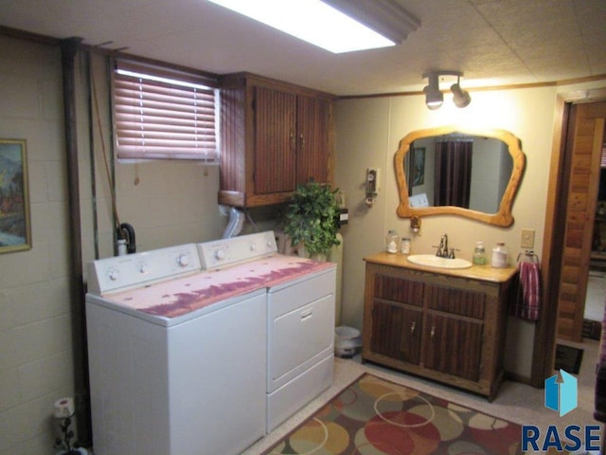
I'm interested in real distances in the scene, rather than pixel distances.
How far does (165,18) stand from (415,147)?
2.38 metres

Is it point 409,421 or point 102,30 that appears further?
point 409,421

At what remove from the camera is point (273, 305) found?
2.63 metres

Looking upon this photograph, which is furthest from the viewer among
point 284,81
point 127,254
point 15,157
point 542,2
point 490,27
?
point 284,81

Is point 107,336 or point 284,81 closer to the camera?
point 107,336

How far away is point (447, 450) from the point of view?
2553 millimetres

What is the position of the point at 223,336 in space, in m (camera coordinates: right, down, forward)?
(-0.41, 0.57, 2.32)

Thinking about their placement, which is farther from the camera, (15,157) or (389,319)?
(389,319)

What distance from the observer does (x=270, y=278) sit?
2738 mm

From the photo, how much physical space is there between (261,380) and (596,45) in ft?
7.92

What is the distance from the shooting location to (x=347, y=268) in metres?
4.12

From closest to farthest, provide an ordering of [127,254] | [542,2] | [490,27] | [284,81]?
1. [542,2]
2. [490,27]
3. [127,254]
4. [284,81]

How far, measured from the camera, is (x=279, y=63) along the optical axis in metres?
2.61

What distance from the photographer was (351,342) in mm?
3777

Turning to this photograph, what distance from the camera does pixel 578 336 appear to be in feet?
13.7

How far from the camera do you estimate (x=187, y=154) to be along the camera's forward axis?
2.96 meters

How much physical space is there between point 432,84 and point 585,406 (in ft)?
7.99

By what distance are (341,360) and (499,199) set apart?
5.84 ft

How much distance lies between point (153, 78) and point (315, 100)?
139 centimetres

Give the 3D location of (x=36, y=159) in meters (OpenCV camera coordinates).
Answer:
(-1.33, -0.34, 2.23)

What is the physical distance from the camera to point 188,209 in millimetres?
2990

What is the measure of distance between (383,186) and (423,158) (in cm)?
41

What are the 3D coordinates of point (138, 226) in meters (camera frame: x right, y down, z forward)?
(-1.00, -0.01, 2.71)
